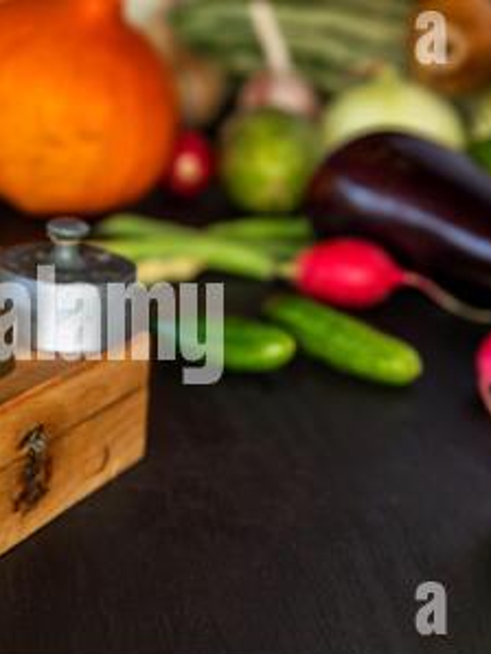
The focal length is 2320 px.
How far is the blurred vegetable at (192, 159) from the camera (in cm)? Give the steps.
Edge pixels: (189, 129), (189, 197)
Real span ≈ 4.2 cm
Span in pixels = 197 − 129 = 68 px
Distance = focal length × real span ÷ span in pixels = 2320 × 4.2 ÷ 68 = 143.3 cm
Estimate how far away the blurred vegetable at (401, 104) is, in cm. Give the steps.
Edge pixels: (320, 123), (461, 121)
Real span ≈ 8.8 cm
Span in pixels = √((461 − 320)² + (123 − 121)²) = 141 px
Distance = focal length × real span ÷ span in pixels = 2320 × 8.8 ÷ 141 = 144.8 cm
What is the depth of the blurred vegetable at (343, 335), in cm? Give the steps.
Edge pixels: (263, 303), (417, 378)
Real span ≈ 8.5 cm
Span in pixels = √((417 − 263)² + (378 − 303)²) = 171 px
Distance = focal length × real span ÷ span in pixels = 2320 × 8.5 ÷ 171 = 115.3 cm
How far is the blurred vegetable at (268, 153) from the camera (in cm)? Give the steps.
Edge pixels: (268, 107), (268, 213)
Real span ≈ 6.4 cm
Span in pixels = 213 − 107 = 106 px
Distance = focal length × real span ÷ span in pixels = 2320 × 6.4 ÷ 106 = 140.1 cm
